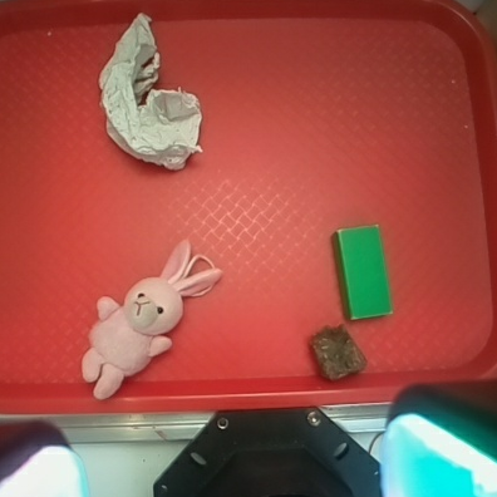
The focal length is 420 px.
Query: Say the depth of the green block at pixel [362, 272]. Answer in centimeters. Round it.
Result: Roughly 28cm.
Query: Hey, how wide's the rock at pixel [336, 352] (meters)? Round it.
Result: Roughly 0.03m.
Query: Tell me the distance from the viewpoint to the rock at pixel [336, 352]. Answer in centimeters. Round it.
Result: Roughly 27cm.
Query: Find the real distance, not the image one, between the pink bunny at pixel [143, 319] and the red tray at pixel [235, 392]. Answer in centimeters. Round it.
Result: Roughly 8cm.
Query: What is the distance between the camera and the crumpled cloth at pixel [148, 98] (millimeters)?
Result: Roughly 267mm.
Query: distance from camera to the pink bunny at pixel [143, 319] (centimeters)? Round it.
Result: Roughly 26cm.
